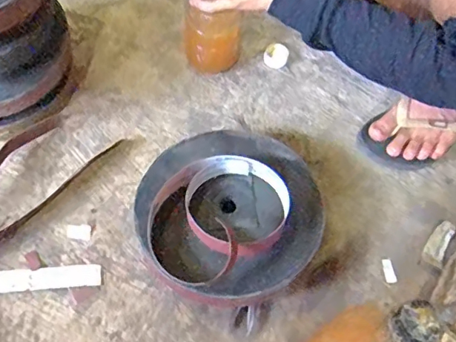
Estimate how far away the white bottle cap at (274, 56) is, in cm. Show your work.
Edge pixels: (276, 42), (276, 69)
Actual size ≈ 4.3 cm
Apparent size = 69 − 42 = 27 px
Focal length ≈ 510 px
Distance from the camera = focal length × actual size ÷ apparent size = 510 × 4.3 ÷ 27 = 81.2 cm
